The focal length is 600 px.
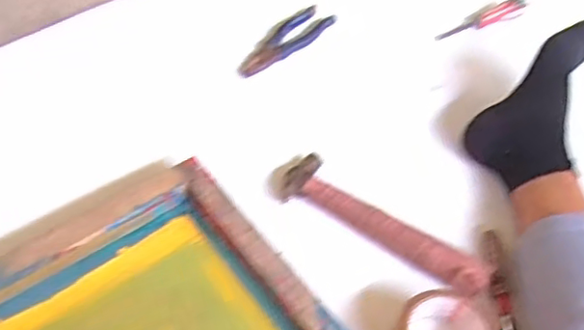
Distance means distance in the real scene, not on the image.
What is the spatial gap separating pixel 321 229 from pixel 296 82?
24.7cm

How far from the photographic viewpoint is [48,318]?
1.989 ft

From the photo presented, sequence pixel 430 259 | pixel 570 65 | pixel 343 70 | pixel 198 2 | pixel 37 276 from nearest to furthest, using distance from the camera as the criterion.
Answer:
pixel 37 276 < pixel 430 259 < pixel 570 65 < pixel 343 70 < pixel 198 2

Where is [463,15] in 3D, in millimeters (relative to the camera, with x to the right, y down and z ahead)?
(265, -231, 939)

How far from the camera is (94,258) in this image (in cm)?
63.7

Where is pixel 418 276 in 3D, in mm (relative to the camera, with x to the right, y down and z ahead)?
(142, 125, 668)

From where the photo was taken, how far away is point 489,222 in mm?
715

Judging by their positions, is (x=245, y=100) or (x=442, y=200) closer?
(x=442, y=200)

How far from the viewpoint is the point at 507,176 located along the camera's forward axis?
762 mm

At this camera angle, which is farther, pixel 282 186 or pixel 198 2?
pixel 198 2

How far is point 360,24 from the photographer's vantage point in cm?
92.4

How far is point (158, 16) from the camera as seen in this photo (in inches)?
37.08

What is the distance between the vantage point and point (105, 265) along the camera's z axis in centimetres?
64.1

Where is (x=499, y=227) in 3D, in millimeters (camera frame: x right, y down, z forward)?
(246, 74, 715)

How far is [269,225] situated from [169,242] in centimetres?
12.2

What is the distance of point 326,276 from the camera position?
0.69 m

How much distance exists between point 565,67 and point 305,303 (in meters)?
0.45

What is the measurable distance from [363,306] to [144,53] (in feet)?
1.64

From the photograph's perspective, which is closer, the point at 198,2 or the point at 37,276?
the point at 37,276

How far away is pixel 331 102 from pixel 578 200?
33.7cm

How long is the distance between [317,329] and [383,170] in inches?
9.94

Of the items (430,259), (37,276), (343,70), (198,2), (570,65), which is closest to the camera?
(37,276)

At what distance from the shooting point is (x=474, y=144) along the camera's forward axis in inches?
30.77
